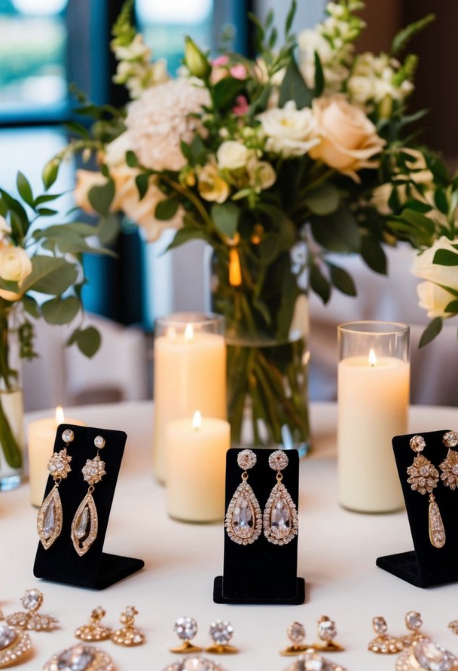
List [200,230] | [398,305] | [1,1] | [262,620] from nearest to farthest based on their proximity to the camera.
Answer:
[262,620], [200,230], [398,305], [1,1]

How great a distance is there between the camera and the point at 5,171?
160 inches

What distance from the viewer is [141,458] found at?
1.53m

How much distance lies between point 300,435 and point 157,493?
0.80ft

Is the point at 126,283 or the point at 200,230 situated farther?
the point at 126,283

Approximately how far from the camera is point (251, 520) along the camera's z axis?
3.31 feet

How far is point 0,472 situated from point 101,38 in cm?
318

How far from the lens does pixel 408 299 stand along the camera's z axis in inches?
117

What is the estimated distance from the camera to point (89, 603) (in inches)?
40.6

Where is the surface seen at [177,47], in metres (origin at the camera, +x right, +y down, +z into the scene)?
(-0.23, -1.27, 4.50)

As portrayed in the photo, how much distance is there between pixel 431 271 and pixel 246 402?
1.25 feet

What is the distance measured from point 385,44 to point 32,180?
1905 millimetres

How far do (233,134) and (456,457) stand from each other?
0.54 m

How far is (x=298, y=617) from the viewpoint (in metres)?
0.99

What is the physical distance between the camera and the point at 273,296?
57.4 inches

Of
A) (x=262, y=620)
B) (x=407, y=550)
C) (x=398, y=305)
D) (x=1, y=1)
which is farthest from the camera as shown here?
(x=1, y=1)

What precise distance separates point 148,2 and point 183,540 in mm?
3567

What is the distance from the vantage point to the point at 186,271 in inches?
151

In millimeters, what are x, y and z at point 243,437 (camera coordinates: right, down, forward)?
(22, 154, 1544)

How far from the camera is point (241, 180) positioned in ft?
4.47

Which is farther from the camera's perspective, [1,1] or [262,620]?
[1,1]

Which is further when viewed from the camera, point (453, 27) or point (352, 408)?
point (453, 27)

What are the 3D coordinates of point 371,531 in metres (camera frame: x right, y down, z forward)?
(0.17, 0.23, 1.22)
